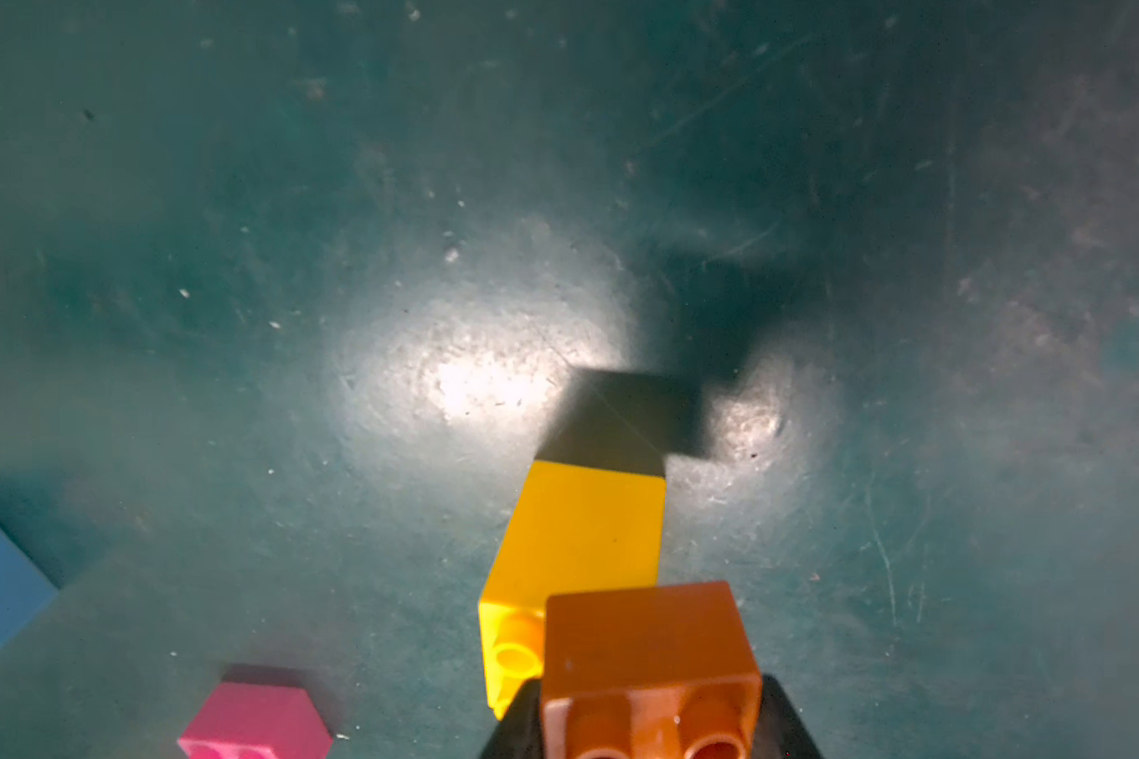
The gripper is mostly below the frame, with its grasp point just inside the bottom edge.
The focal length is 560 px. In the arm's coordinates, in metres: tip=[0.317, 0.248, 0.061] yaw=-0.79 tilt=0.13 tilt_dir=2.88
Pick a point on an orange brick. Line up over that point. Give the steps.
Orange brick: at (651, 676)
Spot straight below the gripper: (633, 716)
Error right in the picture ~ 0.003 m
Error up in the picture ~ 0.023 m
Picture right, in the arm's axes = (cos(yaw), sin(yaw)) = (cos(-0.79), sin(-0.79)) = (0.704, -0.710)
Picture up, in the arm's axes = (-sin(yaw), cos(yaw)) = (0.710, 0.704)
Move = error right * picture right + error up * picture up = 0.003 * (0.704, -0.710) + 0.023 * (0.710, 0.704) = (0.018, 0.014) m
Goal = tip + move = (0.317, 0.248) + (0.018, 0.014) = (0.335, 0.262) m
Length of the move = sqrt(0.018**2 + 0.014**2) = 0.023 m
Lined up before moving (within 0.02 m)? 0.023 >= 0.02, so no
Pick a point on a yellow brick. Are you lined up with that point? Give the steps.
Yellow brick: at (584, 522)
Spot straight below the gripper: (633, 716)
Error right in the picture ~ -0.013 m
Error up in the picture ~ 0.009 m
Picture right, in the arm's axes = (cos(yaw), sin(yaw)) = (cos(-0.79), sin(-0.79)) = (0.704, -0.710)
Picture up, in the arm's axes = (-sin(yaw), cos(yaw)) = (0.710, 0.704)
Move = error right * picture right + error up * picture up = -0.013 * (0.704, -0.710) + 0.009 * (0.710, 0.704) = (-0.003, 0.016) m
Goal = tip + move = (0.317, 0.248) + (-0.003, 0.016) = (0.314, 0.264) m
Length of the move = sqrt((-0.003)**2 + 0.016**2) = 0.016 m
Lined up (within 0.02 m)? 0.016 < 0.02, so yes
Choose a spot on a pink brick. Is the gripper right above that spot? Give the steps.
Pink brick: at (255, 742)
Spot straight below the gripper: (633, 716)
Error right in the picture ~ -0.124 m
Error up in the picture ~ -0.090 m
Picture right, in the arm's axes = (cos(yaw), sin(yaw)) = (cos(-0.79), sin(-0.79)) = (0.704, -0.710)
Picture up, in the arm's axes = (-sin(yaw), cos(yaw)) = (0.710, 0.704)
Move = error right * picture right + error up * picture up = -0.124 * (0.704, -0.710) + (-0.090) * (0.710, 0.704) = (-0.151, 0.025) m
Goal = tip + move = (0.317, 0.248) + (-0.151, 0.025) = (0.166, 0.273) m
Length of the move = sqrt((-0.151)**2 + 0.025**2) = 0.153 m
Lined up (within 0.02 m)? 0.153 >= 0.02, so no
